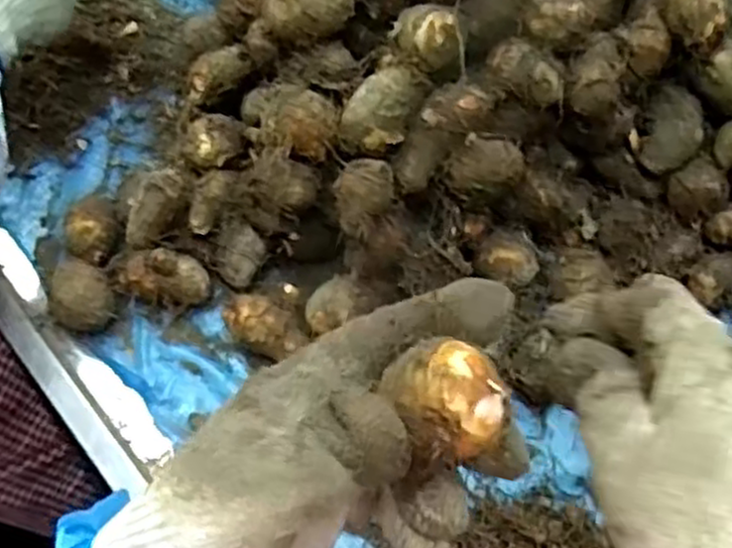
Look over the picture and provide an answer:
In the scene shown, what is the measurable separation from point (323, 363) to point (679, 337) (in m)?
0.128

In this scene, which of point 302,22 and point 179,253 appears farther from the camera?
point 179,253

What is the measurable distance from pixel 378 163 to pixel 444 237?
7.7 cm

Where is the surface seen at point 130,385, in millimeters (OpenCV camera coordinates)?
(-168, 80, 550)

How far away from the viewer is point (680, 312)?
0.281 meters

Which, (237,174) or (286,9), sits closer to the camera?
(286,9)

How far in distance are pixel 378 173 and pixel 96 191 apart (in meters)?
0.284

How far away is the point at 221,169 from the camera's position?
57.6 centimetres

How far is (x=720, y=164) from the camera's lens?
52.1 cm

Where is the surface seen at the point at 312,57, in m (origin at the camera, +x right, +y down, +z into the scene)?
(-0.034, -0.140, 0.500)

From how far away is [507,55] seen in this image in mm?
504

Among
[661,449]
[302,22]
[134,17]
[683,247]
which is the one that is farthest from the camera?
[134,17]

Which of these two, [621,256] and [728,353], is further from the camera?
[621,256]

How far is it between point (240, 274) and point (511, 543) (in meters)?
0.262

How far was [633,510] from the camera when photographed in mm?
268

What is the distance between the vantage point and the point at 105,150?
26.54 inches

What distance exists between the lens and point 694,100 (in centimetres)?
52.2

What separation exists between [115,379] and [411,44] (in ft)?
1.027

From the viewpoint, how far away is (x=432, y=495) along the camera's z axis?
277 millimetres

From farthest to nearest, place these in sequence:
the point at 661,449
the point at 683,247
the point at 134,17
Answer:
the point at 134,17 → the point at 683,247 → the point at 661,449

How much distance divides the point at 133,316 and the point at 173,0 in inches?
14.10

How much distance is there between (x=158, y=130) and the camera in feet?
2.227

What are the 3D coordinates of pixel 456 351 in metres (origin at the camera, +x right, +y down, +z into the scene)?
(0.030, 0.025, 0.252)
